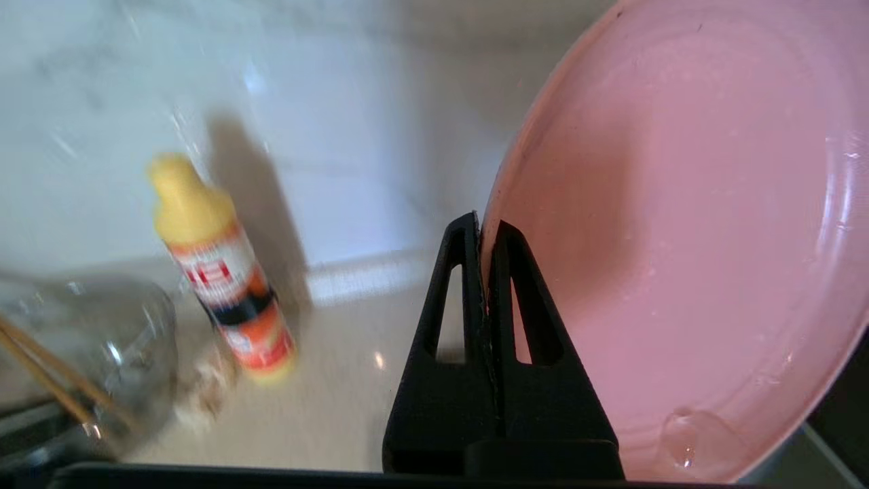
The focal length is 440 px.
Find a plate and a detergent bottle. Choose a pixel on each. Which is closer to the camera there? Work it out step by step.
Plate: at (679, 238), depth: about 18.1 cm
Detergent bottle: at (218, 272), depth: about 33.5 cm
Comparison: 18.1 < 33.5
Closer: plate
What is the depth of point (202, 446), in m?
0.39
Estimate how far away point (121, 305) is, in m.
0.42
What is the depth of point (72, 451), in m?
0.36
